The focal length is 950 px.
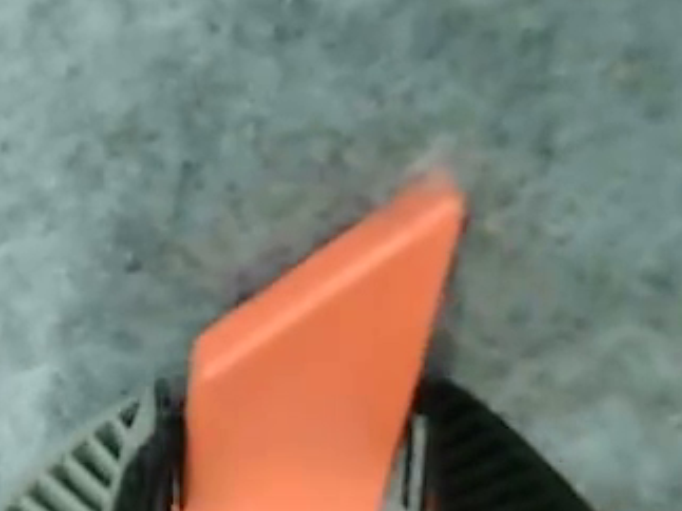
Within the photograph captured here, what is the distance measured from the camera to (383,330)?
10.6 centimetres

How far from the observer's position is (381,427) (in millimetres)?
113

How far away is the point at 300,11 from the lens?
0.096m

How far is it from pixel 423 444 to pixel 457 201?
30mm

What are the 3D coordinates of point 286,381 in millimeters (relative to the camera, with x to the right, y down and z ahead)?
(-6, 14, 108)

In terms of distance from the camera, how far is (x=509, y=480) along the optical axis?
0.103 m

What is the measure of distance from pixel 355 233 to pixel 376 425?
2.4 cm

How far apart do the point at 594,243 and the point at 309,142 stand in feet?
0.111

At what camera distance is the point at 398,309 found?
105 millimetres

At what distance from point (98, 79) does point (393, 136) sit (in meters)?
0.031

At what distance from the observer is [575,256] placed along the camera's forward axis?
109mm

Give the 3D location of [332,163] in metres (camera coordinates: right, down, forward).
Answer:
(-0.001, -0.010, 0.102)

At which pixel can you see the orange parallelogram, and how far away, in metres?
(315, 345), 0.106 metres

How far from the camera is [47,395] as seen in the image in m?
0.112

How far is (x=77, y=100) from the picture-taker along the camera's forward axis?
0.097 metres
